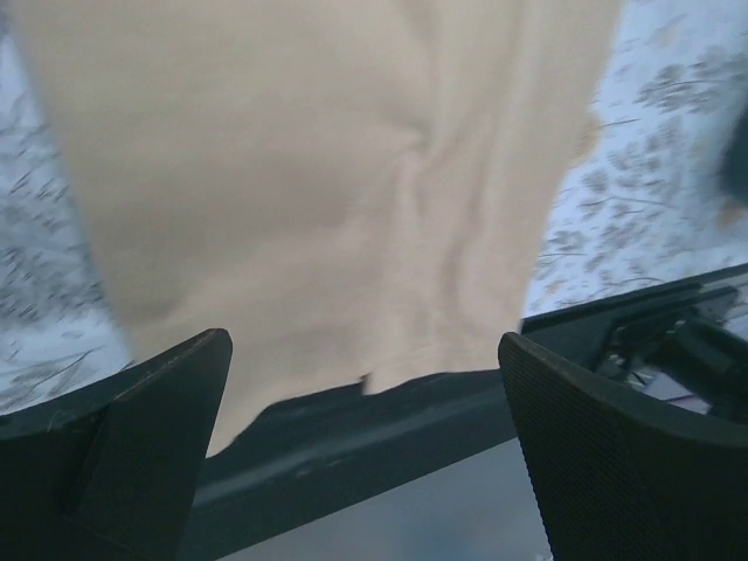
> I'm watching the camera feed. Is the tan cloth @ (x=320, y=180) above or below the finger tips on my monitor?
above
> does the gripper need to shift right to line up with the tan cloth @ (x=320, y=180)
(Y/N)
N
